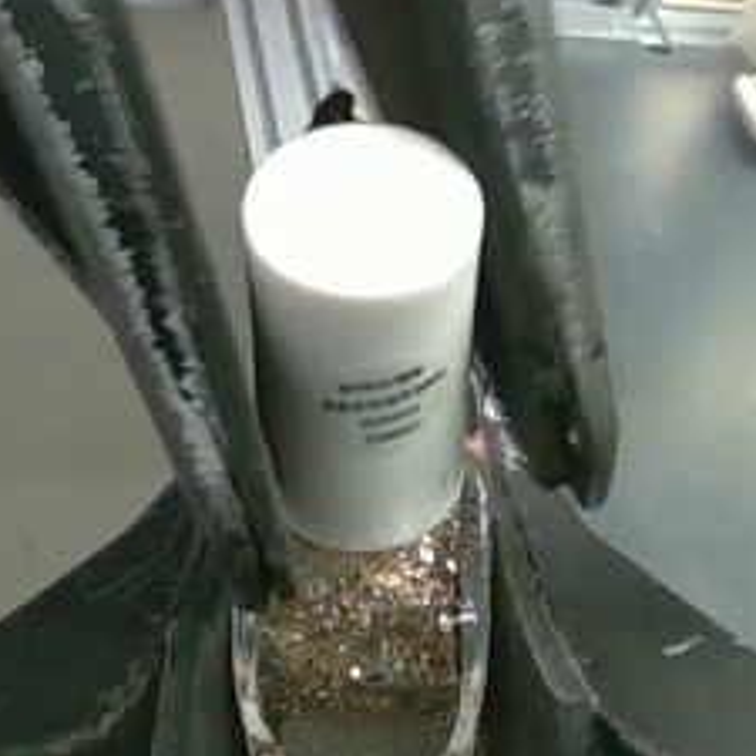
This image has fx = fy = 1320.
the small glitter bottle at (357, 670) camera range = 10 cm.
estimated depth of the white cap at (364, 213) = 8 cm.
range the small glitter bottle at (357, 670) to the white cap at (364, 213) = 4 cm.
